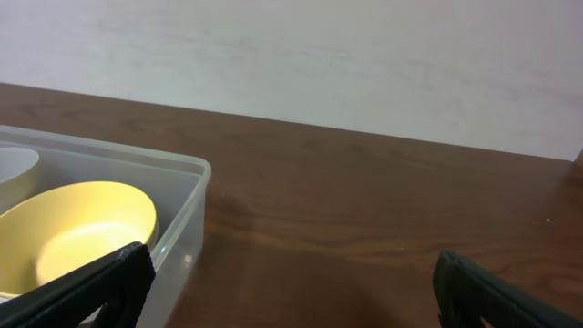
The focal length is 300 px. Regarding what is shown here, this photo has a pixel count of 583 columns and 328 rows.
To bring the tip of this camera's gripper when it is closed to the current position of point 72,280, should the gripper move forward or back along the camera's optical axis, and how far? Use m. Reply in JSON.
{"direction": "back", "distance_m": 0.028}

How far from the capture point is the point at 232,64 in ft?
1.80

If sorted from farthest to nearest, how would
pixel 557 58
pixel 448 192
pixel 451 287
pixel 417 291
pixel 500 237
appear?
pixel 557 58 → pixel 448 192 → pixel 500 237 → pixel 417 291 → pixel 451 287

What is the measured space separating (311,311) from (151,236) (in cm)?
15.4

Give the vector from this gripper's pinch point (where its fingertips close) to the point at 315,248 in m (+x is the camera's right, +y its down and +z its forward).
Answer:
(0.030, 0.061, 0.237)

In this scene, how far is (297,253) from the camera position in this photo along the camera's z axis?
323mm

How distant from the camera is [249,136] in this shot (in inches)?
21.47

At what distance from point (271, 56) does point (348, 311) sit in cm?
43.2

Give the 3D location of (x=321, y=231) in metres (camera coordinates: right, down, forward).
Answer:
(0.039, 0.083, 0.354)

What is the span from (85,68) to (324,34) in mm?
472

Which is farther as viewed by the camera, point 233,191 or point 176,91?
point 176,91

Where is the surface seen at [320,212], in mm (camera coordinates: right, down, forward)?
(41, 65, 384)

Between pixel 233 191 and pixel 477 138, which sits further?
pixel 477 138

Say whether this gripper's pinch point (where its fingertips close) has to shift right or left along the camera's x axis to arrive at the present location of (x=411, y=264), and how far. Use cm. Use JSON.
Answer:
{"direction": "right", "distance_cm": 13.6}

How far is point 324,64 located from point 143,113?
354 millimetres

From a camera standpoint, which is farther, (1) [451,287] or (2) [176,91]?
(2) [176,91]

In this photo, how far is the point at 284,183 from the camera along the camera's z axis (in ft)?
1.42

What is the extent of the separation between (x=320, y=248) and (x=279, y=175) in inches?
5.81

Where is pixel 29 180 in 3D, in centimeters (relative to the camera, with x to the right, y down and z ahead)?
(-21.6, 1.5, 24.4)

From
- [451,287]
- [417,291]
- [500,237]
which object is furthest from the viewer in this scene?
[500,237]

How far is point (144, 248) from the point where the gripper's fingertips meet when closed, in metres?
0.05

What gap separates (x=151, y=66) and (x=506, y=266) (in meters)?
0.64

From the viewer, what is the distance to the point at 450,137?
1.951 feet

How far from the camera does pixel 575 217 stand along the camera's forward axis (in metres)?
0.44

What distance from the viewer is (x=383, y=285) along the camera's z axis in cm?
29.8

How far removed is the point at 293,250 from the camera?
0.33 m

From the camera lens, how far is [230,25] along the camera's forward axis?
1.688 ft
